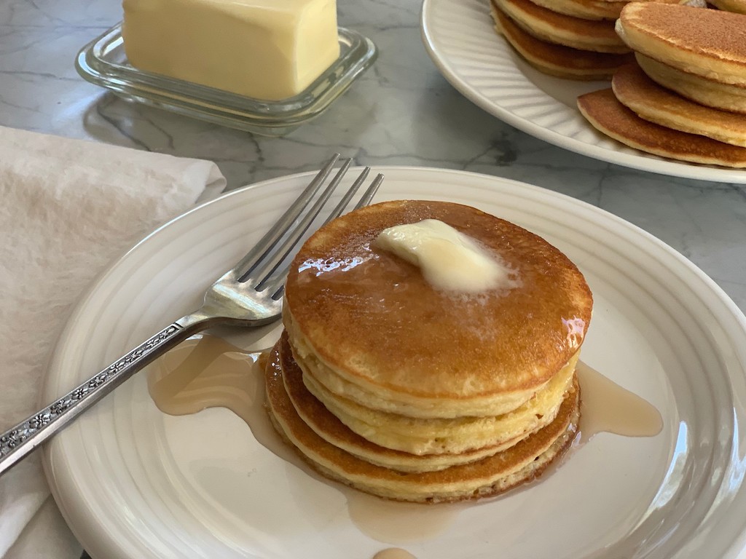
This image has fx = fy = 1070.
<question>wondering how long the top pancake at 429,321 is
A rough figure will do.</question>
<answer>0.09 m.</answer>
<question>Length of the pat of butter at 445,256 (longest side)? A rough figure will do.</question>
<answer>0.04 m.</answer>
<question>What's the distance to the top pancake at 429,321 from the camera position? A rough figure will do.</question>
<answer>0.32 m.</answer>
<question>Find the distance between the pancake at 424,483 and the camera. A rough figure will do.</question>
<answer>0.33 m.</answer>
